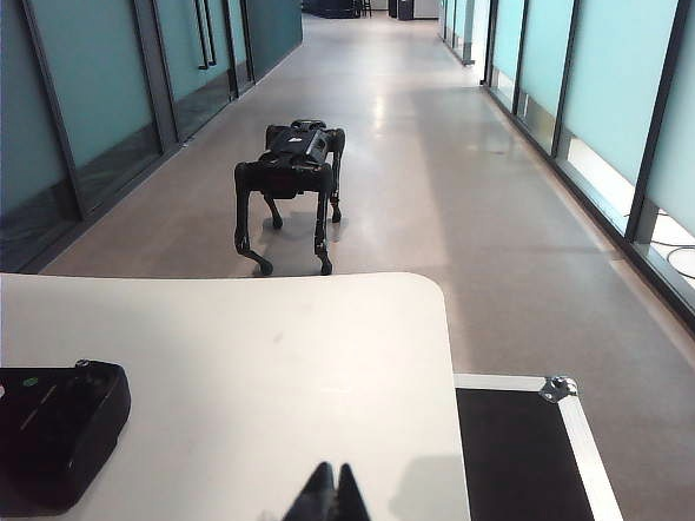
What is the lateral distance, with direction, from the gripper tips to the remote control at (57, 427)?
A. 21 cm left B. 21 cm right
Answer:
A. 21 cm left
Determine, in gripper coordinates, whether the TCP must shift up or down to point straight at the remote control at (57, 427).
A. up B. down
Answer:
B. down
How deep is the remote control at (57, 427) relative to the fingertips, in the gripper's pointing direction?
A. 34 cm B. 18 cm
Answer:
B. 18 cm
